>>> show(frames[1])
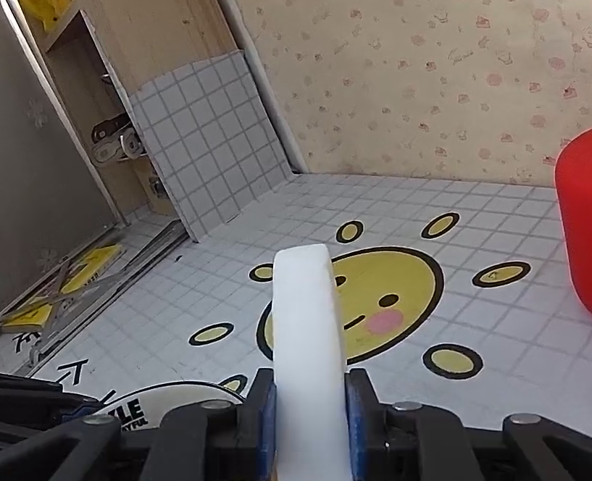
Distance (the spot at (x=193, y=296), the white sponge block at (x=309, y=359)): 0.302 metres
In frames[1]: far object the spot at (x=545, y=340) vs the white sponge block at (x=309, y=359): The spot at (x=545, y=340)
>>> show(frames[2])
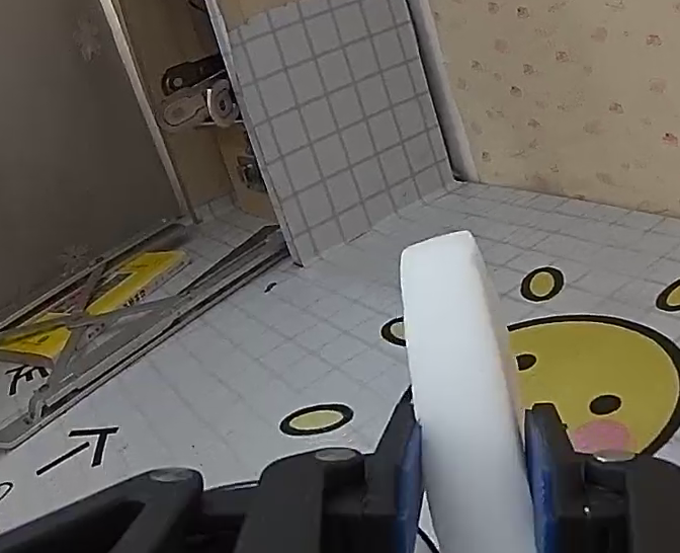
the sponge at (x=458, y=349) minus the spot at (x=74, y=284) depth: -0.445 metres
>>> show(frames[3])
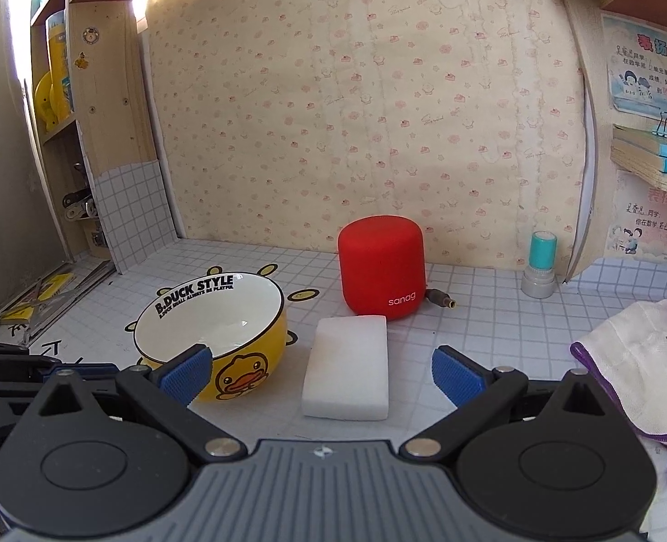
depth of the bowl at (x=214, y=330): 0.273 metres
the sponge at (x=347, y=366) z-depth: 0.236 metres
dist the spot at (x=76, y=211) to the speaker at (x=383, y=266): 0.478 metres
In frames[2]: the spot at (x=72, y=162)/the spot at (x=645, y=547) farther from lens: The spot at (x=72, y=162)
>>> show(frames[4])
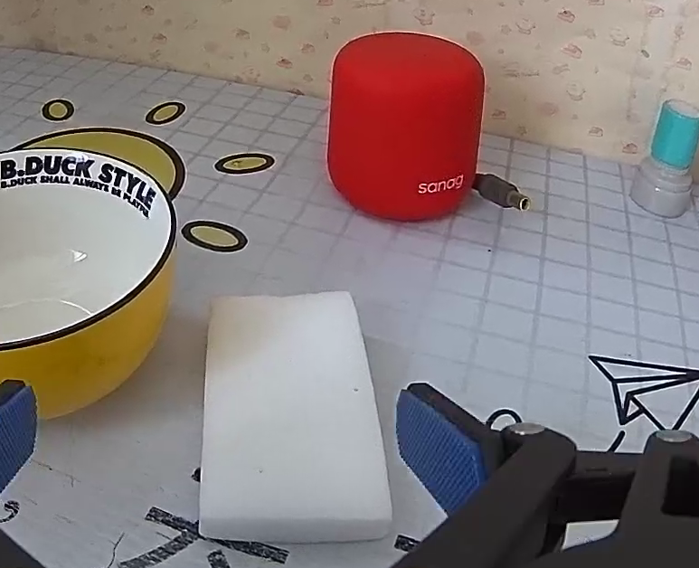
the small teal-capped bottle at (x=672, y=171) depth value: 0.363 metres
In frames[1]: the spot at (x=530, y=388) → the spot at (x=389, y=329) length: 0.095 metres
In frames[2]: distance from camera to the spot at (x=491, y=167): 0.512 metres
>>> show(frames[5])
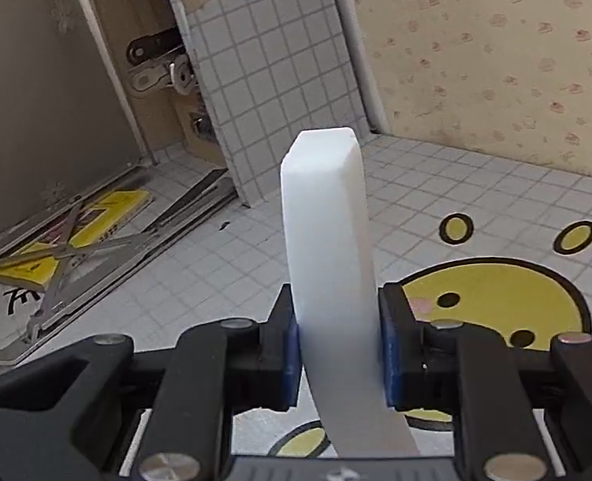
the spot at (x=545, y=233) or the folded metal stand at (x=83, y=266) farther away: The folded metal stand at (x=83, y=266)
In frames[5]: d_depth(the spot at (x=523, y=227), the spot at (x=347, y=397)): 0.214 metres
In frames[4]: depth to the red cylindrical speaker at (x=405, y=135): 0.311 metres
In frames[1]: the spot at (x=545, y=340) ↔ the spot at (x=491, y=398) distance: 0.042 metres
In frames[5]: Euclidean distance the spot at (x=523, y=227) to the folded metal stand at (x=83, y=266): 0.317 metres
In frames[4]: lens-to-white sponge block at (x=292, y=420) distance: 0.221 metres
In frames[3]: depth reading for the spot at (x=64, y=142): 0.473 metres
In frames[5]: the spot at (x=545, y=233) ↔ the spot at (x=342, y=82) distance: 0.232 metres
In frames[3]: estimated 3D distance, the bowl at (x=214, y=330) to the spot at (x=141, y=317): 0.072 metres
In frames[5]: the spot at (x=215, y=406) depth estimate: 0.074 metres
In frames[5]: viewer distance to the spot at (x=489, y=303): 0.287 metres
